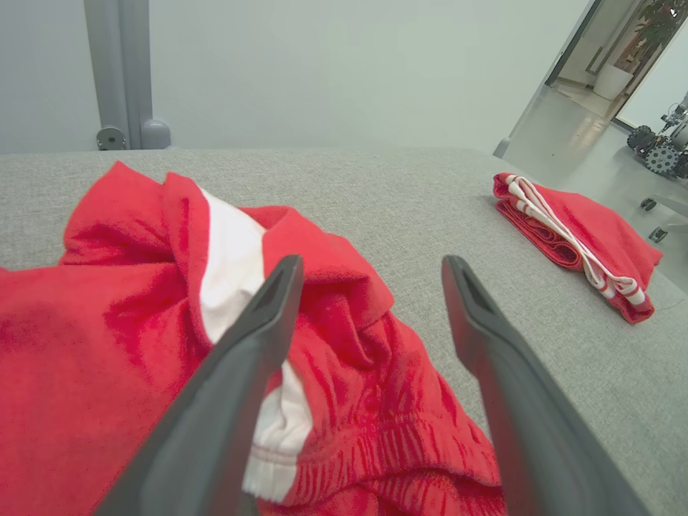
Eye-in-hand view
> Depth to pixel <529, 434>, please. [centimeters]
6.1cm, roughly.
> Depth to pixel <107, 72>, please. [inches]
18.3in.
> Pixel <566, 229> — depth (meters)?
Looks like 0.286m.
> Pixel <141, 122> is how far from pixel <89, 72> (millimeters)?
Looks like 89mm.
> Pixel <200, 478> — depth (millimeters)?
58mm.
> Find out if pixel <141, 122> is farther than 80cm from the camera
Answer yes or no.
no
